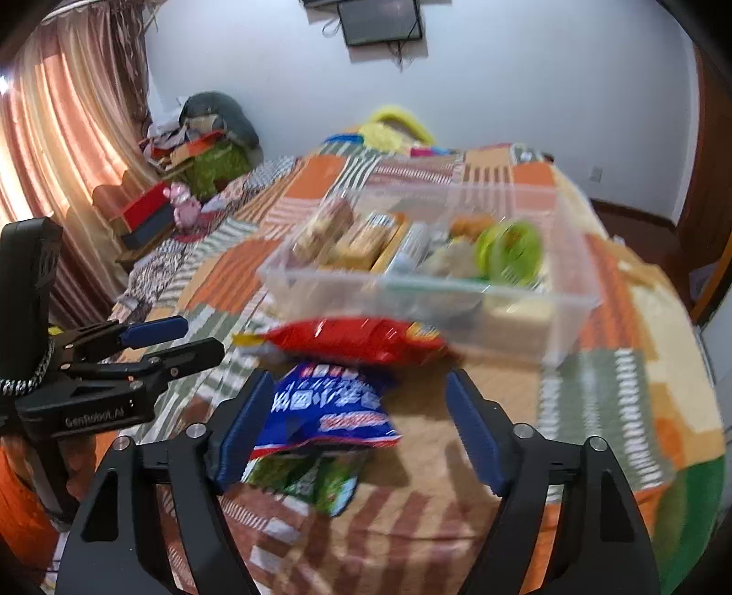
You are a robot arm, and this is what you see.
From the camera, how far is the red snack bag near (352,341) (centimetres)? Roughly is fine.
14 centimetres

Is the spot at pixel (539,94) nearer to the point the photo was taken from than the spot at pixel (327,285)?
no

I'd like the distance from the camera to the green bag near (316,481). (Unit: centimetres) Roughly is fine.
14 centimetres

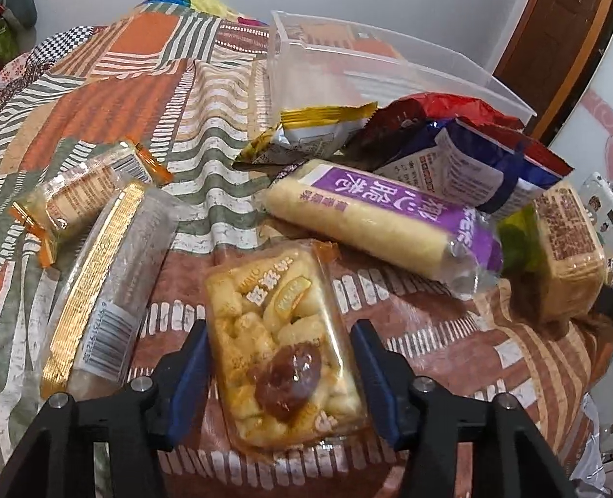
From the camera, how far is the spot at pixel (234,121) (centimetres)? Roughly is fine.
22 centimetres

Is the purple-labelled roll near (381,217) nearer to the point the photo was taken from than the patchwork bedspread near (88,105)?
yes

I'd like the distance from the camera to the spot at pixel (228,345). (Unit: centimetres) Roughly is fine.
10 centimetres

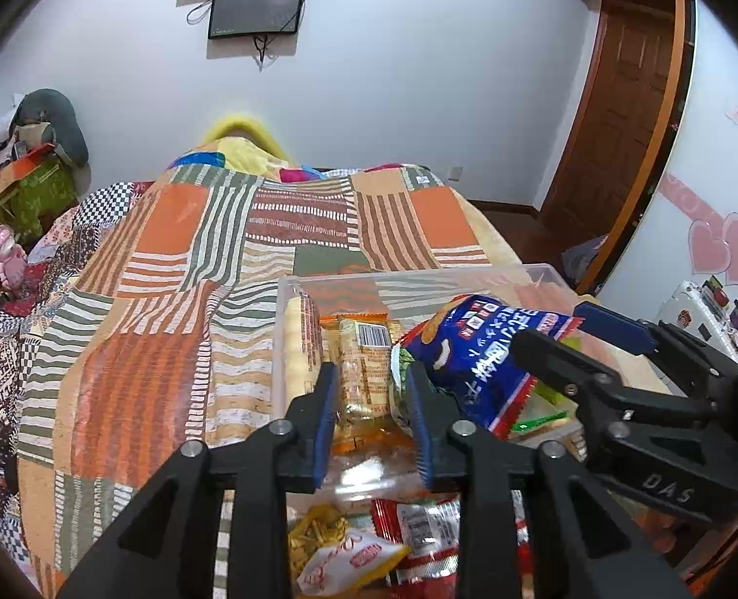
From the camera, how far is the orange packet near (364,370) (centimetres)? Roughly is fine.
19 centimetres

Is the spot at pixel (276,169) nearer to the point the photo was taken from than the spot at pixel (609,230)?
yes

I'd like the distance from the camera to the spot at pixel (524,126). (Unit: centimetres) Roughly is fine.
153 centimetres

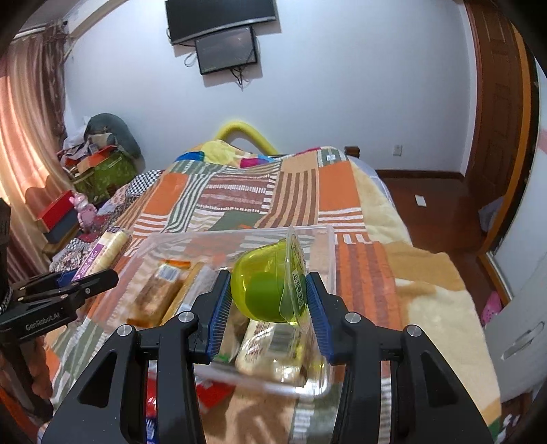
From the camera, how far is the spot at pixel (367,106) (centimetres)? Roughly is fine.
120 centimetres

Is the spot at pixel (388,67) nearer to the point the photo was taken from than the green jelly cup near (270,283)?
no

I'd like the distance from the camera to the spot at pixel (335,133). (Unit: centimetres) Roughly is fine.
136 centimetres

